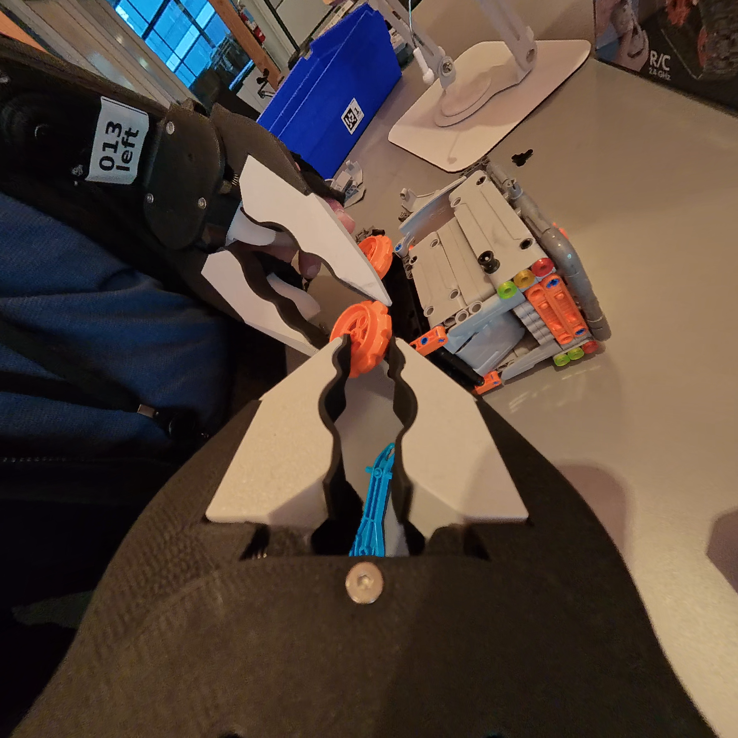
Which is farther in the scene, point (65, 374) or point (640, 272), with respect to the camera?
point (65, 374)

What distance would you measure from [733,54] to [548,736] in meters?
0.34

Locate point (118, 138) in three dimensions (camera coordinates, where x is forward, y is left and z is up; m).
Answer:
(0.153, 0.124, 0.114)

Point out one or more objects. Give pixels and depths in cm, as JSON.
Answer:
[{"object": "desk", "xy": [639, 279], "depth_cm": 19.6}, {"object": "blue bin", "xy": [331, 95], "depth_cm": 47.8}]

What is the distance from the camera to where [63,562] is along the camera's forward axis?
235 mm

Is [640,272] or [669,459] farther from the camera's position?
[640,272]

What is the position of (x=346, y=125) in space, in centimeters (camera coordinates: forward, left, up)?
(51.4, 3.7, 40.4)

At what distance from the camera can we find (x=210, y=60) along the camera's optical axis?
4.53m

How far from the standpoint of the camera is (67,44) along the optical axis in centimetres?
293.8

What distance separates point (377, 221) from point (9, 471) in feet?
1.31

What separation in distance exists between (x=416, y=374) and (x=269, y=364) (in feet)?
0.99

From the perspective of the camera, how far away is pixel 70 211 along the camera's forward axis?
0.833ft

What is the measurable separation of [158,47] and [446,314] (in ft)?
22.46

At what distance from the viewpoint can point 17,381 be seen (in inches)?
7.96

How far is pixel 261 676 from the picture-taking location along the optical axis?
0.04 m

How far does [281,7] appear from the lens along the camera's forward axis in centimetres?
458.0

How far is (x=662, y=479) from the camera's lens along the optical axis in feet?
0.50

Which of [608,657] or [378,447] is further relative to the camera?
[378,447]
